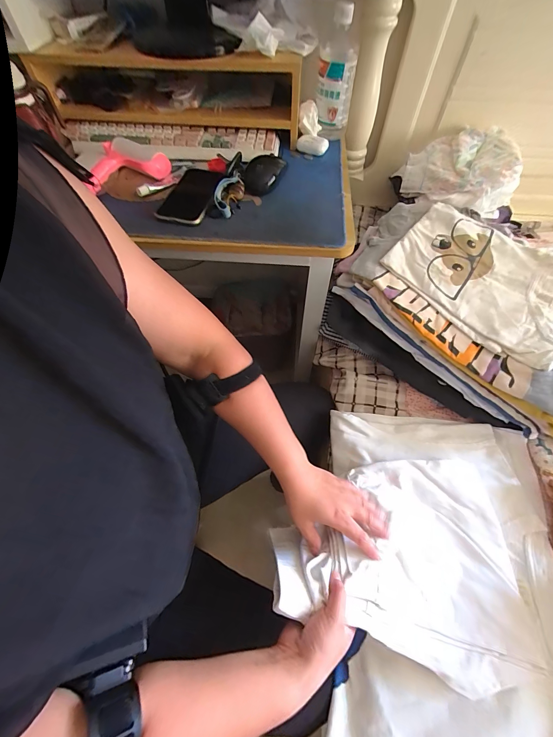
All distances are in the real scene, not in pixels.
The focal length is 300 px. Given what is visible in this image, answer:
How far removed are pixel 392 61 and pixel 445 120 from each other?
0.205 metres

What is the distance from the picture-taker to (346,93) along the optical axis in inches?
21.69

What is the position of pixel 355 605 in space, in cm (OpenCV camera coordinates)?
(9.4, 28.3, 36.0)

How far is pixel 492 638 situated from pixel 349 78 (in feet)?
2.854

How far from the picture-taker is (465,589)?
0.409m

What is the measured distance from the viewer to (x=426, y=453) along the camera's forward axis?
499mm

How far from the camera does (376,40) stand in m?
0.496

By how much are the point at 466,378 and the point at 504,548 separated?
25.0cm

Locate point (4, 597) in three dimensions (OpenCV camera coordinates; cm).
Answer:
(-15.1, 12.7, 16.7)

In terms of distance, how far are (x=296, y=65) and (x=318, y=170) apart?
0.503 feet

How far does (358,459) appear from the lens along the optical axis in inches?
20.27

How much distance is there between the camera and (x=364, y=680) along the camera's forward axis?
388 mm

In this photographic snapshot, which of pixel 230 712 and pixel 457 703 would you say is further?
pixel 457 703

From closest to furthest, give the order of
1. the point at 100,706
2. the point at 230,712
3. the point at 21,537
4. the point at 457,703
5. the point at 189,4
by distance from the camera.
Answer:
the point at 21,537
the point at 100,706
the point at 230,712
the point at 457,703
the point at 189,4

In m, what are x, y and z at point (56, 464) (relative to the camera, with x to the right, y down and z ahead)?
(-0.144, 0.063, 0.197)

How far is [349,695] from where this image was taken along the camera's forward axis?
39.3cm

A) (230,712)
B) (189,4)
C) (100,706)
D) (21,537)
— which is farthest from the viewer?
(189,4)

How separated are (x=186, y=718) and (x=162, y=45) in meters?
0.907

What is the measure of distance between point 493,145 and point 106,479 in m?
0.886

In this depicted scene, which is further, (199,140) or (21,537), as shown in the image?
(199,140)

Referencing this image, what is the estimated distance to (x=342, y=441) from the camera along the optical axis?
0.532m

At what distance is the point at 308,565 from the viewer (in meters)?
0.381

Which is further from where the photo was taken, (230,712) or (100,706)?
(230,712)
